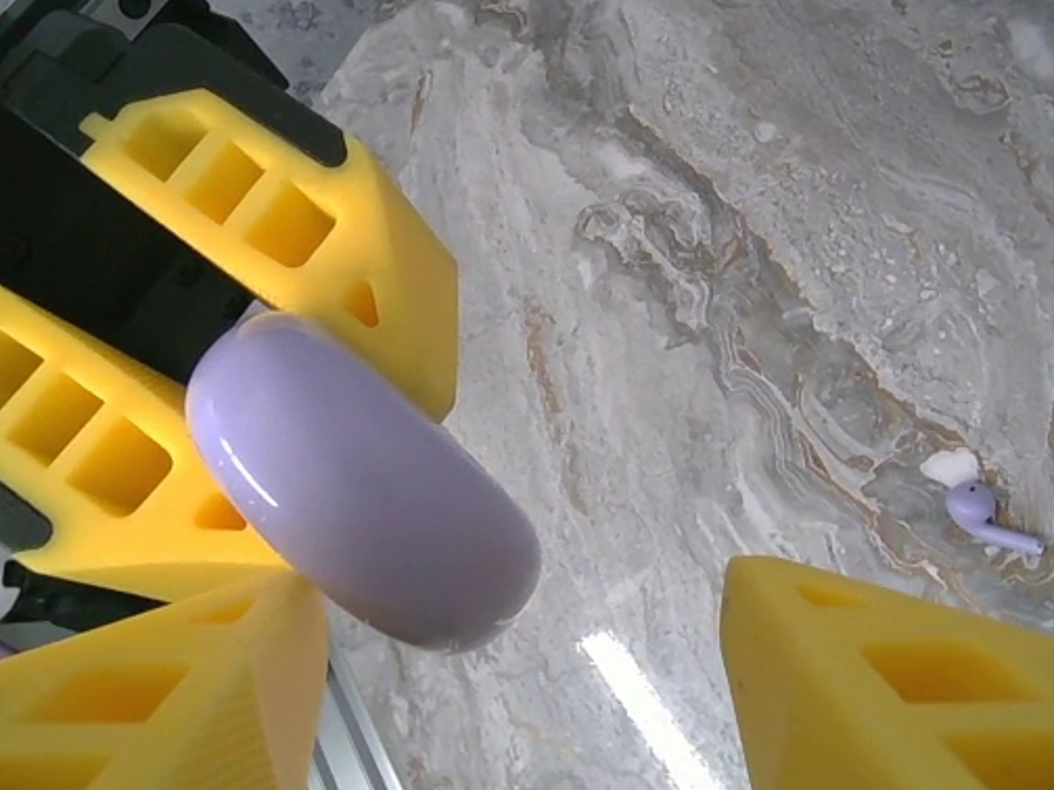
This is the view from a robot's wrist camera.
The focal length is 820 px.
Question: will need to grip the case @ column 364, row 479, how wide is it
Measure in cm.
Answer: 2.1 centimeters

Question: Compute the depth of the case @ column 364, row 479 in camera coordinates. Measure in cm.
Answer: 8.6 centimeters

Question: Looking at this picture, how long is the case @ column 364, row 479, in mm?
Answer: 46 millimeters

